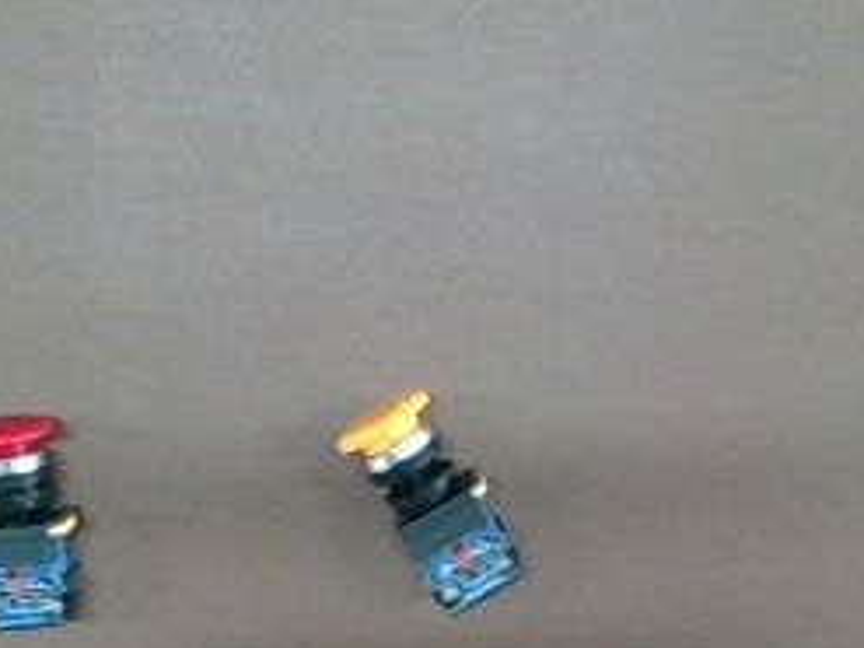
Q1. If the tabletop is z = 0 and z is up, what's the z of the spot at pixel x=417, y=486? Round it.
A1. 2 cm.

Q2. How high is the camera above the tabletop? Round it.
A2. 52 cm.

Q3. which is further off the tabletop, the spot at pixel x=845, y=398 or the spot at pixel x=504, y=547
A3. The spot at pixel x=504, y=547.

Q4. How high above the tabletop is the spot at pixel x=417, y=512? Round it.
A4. 2 cm.

